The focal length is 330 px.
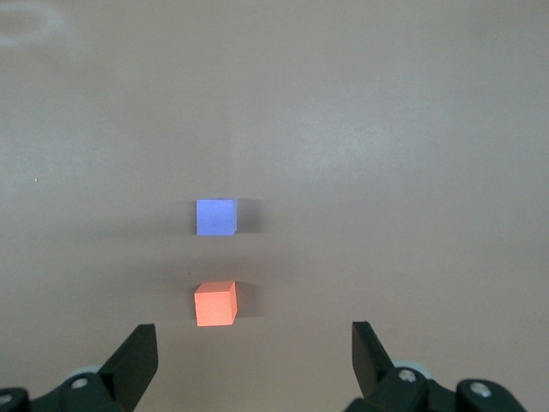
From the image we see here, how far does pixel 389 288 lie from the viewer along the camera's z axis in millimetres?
624

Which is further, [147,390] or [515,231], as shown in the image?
[147,390]

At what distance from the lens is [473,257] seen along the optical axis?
613 millimetres

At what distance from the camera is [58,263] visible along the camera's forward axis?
2.074 feet

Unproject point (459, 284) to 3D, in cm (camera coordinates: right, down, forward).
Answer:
(34.3, 14.5, 62.0)

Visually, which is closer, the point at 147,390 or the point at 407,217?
the point at 407,217

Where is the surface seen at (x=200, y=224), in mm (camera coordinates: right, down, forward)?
(-127, 28, 554)

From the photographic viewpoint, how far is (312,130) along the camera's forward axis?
592mm

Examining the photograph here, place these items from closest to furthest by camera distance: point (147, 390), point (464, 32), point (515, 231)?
point (464, 32) < point (515, 231) < point (147, 390)

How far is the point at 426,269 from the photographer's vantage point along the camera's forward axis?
61.8 cm

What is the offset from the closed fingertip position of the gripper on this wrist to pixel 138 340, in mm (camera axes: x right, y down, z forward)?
(-45, -6, -30)

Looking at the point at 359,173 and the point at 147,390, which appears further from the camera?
the point at 147,390

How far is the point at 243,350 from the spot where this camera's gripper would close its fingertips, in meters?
0.532

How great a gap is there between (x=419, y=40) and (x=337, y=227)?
35.4 cm

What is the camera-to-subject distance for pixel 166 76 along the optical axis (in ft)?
1.924

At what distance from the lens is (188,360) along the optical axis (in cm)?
65.0

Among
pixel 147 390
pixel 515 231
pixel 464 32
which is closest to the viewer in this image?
pixel 464 32

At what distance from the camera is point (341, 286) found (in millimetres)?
626

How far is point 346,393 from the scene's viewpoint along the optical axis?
65.0 centimetres

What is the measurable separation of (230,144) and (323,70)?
0.687 feet

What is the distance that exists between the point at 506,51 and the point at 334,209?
40.3 cm

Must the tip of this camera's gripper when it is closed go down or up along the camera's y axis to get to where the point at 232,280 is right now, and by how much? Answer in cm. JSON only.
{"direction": "down", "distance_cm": 7.8}

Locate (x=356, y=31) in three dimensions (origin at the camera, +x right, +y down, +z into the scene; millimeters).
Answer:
(138, -305, 571)

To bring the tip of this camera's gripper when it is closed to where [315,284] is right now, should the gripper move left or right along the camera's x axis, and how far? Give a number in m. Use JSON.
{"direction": "right", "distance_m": 0.084}

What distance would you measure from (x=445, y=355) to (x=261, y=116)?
0.574 metres

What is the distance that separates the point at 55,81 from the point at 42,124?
3.25 inches

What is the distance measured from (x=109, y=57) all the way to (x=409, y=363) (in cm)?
79.8
